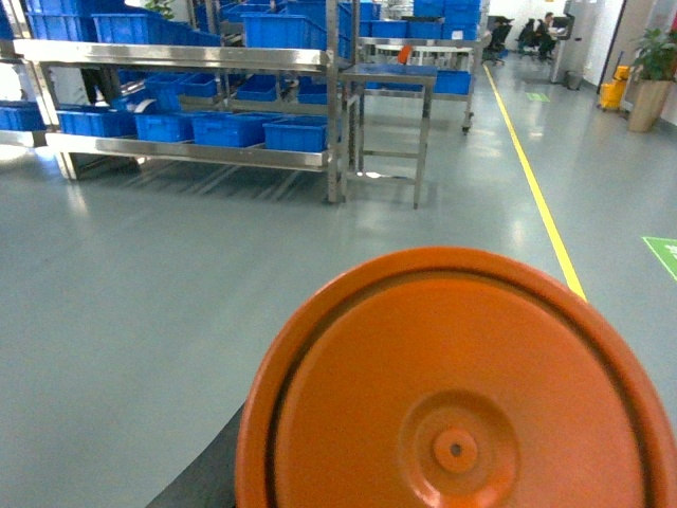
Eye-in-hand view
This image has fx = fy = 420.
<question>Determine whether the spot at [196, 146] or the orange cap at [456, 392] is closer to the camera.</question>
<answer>the orange cap at [456, 392]</answer>
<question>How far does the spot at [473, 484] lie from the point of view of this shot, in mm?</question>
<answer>79 mm</answer>
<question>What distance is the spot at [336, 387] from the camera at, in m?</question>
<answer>0.085 m</answer>
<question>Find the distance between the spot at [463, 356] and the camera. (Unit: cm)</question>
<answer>8.5 cm</answer>
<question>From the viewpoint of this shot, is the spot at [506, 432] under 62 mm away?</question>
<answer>no</answer>
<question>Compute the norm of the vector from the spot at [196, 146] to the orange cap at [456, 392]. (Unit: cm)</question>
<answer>274.5 cm</answer>
